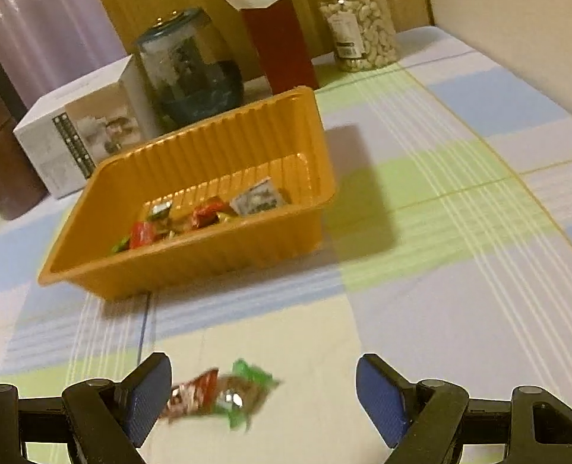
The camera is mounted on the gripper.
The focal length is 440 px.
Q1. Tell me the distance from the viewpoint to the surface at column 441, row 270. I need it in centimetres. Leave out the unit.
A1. 30.5

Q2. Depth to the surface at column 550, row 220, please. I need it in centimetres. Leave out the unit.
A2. 30.4

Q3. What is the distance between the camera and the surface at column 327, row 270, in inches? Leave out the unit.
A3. 13.5

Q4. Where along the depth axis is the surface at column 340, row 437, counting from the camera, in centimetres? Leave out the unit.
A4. 23.6

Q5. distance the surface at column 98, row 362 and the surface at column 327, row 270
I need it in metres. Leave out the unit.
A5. 0.207

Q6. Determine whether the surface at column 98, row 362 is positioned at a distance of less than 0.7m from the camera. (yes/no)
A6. Yes.

